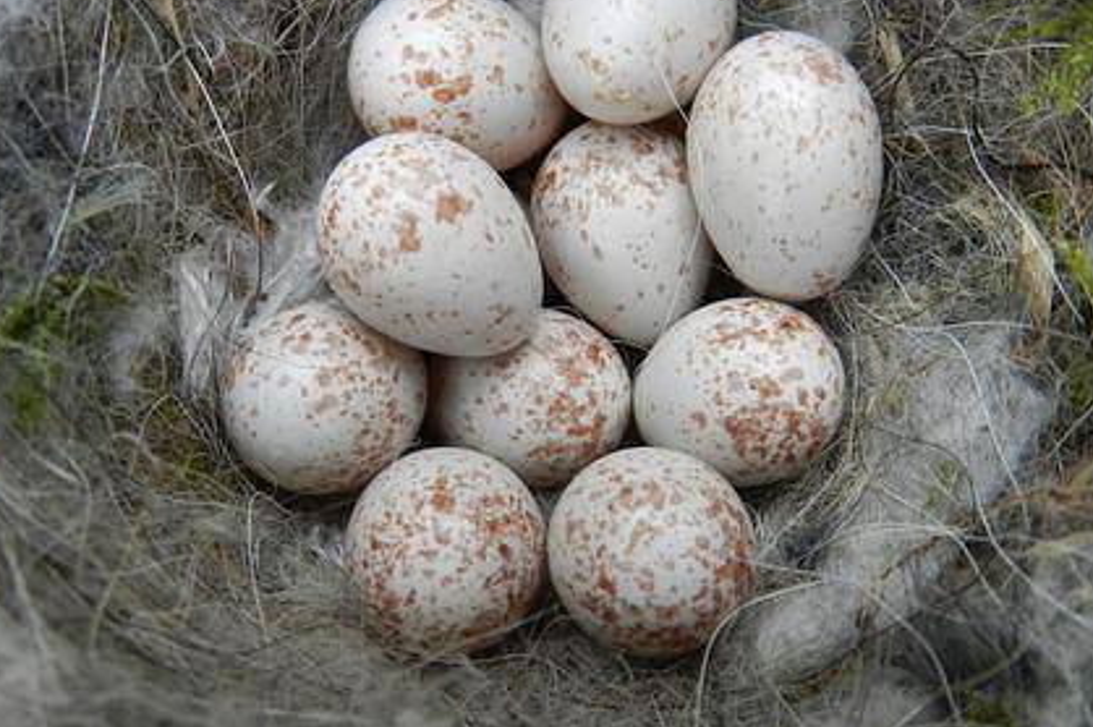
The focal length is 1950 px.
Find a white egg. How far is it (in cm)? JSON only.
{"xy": [785, 163], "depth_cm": 11.9}
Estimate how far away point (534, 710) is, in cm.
11.8
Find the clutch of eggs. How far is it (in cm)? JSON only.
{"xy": [618, 278], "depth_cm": 12.6}
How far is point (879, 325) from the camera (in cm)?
12.7
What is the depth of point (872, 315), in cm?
12.8
